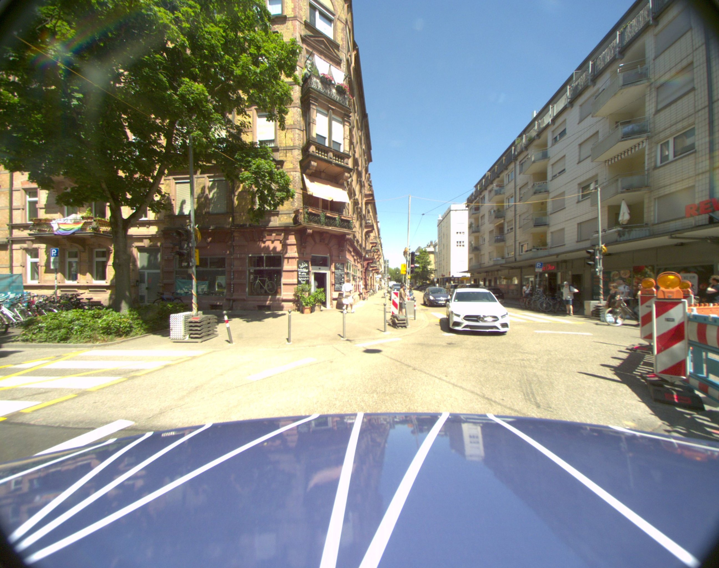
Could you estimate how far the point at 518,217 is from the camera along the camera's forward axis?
25348 mm

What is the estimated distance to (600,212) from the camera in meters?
15.5

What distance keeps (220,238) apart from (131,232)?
16.7 ft

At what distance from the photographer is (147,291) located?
542 inches

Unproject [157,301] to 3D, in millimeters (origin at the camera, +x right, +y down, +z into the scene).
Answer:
(-10934, 787, 13587)

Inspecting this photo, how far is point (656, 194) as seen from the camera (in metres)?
12.4

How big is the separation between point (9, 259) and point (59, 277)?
3.99m

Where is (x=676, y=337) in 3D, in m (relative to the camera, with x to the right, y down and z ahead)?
(4.03, 0.64, 3.22)

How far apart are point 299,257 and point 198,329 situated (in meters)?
6.67

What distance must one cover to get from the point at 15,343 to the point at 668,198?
82.1ft

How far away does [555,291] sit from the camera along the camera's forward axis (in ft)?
69.2

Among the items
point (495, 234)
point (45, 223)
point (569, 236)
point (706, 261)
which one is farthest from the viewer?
point (495, 234)

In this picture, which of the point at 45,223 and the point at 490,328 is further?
the point at 45,223

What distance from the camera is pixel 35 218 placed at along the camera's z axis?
14385mm

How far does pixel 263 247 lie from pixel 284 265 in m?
1.45

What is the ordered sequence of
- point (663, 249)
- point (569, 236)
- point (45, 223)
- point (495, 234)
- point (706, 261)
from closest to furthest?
point (706, 261)
point (663, 249)
point (45, 223)
point (569, 236)
point (495, 234)

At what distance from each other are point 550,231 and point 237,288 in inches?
915

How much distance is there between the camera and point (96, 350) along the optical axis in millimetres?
6792

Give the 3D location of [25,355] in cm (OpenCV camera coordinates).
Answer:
(-847, 172, 637)

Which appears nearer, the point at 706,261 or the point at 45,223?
the point at 706,261

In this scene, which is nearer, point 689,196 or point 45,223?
point 689,196

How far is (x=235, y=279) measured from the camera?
13.2 meters

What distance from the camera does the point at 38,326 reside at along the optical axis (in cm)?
677
